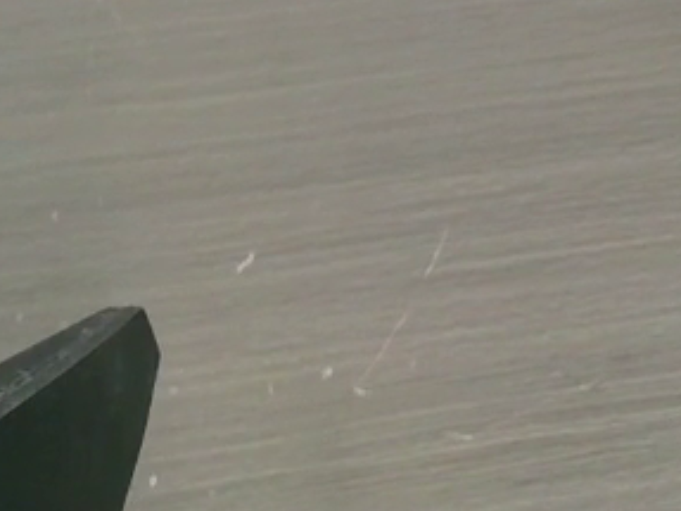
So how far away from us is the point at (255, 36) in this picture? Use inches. 23.0 inches.
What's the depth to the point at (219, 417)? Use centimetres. 46.3 centimetres.
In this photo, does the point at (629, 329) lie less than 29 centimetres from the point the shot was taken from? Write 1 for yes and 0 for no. 0
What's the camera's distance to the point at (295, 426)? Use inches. 18.0 inches.
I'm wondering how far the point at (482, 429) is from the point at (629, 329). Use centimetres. 8.5 centimetres.
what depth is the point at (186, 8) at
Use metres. 0.600 metres.
